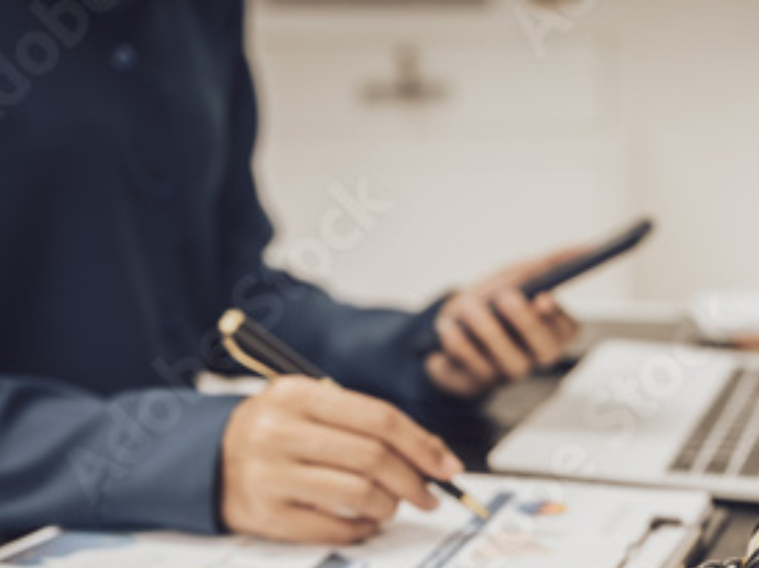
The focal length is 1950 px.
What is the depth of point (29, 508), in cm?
80.6
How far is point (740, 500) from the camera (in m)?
0.848
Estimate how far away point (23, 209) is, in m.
1.026
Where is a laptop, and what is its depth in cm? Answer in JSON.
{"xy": [754, 400], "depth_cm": 98.7}
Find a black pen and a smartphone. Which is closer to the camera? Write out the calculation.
Black pen: pixel (295, 364), depth ≈ 81.6 cm
Smartphone: pixel (566, 272), depth ≈ 96.8 cm
Compare the depths: 81.6 < 96.8
Closer to the camera: black pen
